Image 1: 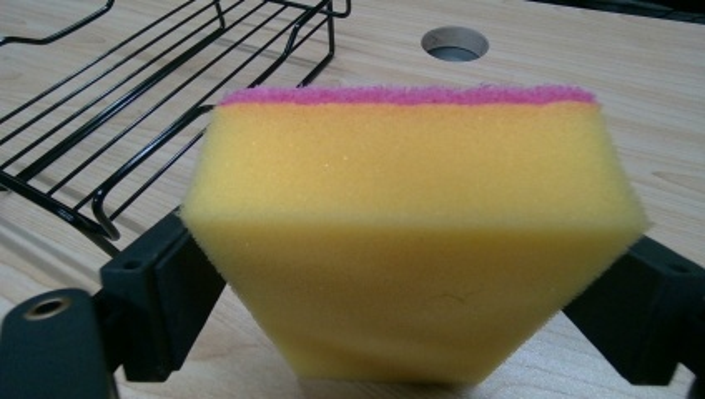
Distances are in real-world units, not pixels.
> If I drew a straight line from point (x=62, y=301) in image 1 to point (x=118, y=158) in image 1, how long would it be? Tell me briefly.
Around 18.7 cm.
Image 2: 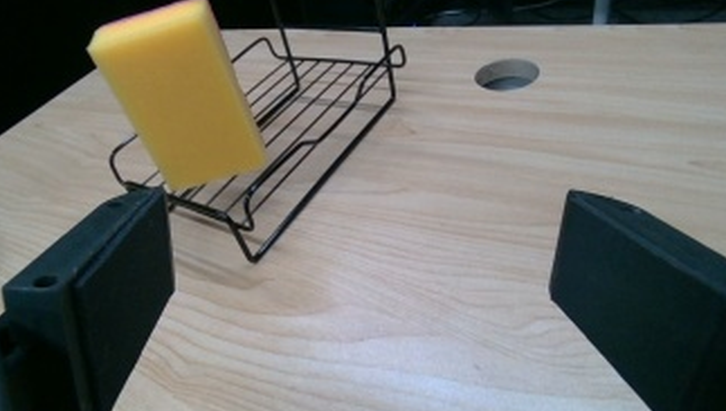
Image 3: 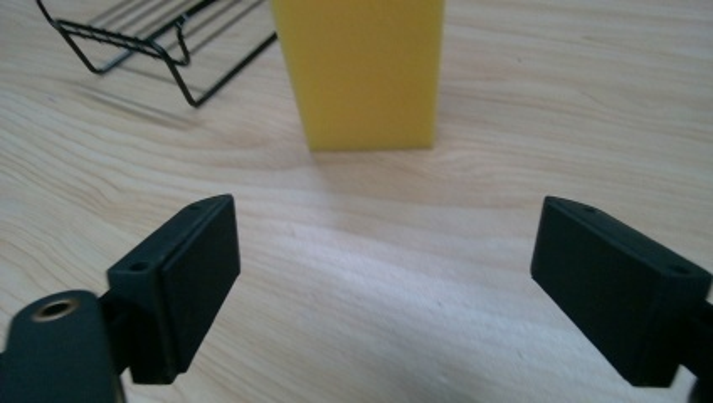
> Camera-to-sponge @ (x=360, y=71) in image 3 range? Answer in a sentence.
The camera is 16.3 cm from the sponge @ (x=360, y=71) in image 3.
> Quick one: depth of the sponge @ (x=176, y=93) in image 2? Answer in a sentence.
Its depth is about 27.9 cm.
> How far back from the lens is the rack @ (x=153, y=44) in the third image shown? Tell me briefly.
Roughly 20.9 cm.
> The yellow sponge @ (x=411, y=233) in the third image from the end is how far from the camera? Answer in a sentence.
The depth is 5.4 cm.
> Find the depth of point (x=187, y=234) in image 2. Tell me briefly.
Estimated at 34.7 cm.
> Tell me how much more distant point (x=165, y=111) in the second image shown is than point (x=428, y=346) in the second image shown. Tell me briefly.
Approximately 3.7 cm.
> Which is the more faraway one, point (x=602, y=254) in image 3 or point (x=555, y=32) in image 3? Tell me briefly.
Point (x=555, y=32) in image 3, I'd say.
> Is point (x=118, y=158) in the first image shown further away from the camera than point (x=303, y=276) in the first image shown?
yes
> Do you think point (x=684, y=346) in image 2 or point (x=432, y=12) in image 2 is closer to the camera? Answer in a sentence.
It's point (x=684, y=346) in image 2.
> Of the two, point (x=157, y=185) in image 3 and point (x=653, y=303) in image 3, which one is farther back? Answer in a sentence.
I think point (x=157, y=185) in image 3.
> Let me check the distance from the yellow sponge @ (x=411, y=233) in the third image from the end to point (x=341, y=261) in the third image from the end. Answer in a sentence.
I'd say 1.5 cm.
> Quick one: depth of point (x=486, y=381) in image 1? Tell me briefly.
Estimated at 13.6 cm.
